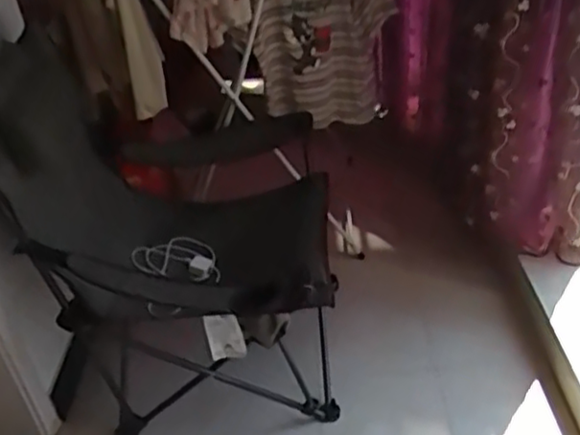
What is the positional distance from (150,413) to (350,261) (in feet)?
2.536

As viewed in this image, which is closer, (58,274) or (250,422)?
(58,274)

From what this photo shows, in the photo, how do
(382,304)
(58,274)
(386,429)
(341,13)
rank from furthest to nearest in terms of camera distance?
(382,304), (341,13), (386,429), (58,274)

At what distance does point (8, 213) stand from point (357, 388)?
0.896 m

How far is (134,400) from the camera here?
5.147ft

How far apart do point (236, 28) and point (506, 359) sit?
108.4cm

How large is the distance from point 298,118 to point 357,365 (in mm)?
691

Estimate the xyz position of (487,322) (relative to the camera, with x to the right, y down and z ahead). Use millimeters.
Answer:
(534, 285, 1791)

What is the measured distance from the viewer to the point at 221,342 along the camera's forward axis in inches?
58.46

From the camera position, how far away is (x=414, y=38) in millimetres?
2239

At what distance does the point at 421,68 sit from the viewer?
231.4cm

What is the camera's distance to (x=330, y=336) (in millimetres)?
1852

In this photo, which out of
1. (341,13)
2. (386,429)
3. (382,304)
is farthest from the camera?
(382,304)

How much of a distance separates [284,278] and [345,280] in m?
0.852

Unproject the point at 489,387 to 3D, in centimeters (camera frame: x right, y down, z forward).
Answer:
(48.7, 41.7, 161.8)

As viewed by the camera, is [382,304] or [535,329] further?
[382,304]

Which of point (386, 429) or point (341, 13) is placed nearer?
point (386, 429)

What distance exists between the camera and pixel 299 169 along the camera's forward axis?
1946mm

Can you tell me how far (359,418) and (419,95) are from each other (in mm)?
1246

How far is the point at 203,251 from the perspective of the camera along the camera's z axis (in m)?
1.724

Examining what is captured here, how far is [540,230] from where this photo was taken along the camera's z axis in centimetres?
180.7

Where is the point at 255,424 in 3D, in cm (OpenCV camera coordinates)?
(-7.9, 48.5, 160.4)

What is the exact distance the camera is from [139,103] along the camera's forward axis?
1.838 meters
